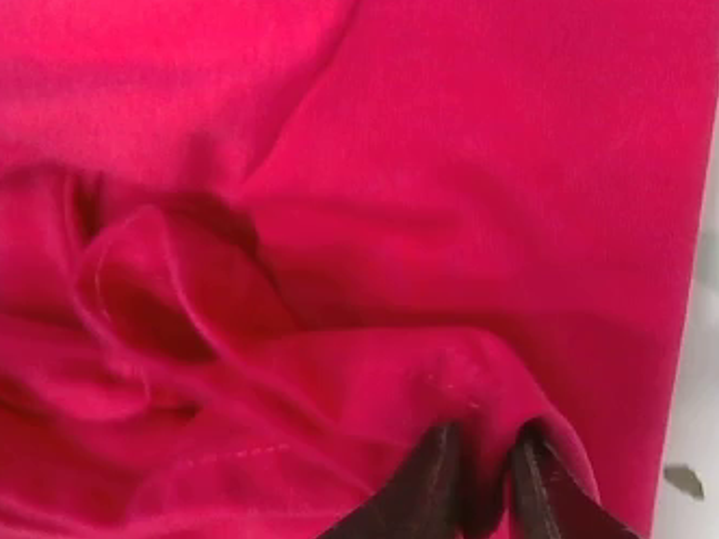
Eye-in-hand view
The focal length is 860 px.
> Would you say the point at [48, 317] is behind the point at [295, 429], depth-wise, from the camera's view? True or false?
true
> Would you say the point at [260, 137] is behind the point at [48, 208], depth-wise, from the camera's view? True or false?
false
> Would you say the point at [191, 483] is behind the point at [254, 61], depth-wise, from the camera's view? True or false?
true
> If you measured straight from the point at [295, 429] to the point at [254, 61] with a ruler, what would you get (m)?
0.069 m
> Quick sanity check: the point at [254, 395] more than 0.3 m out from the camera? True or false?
false
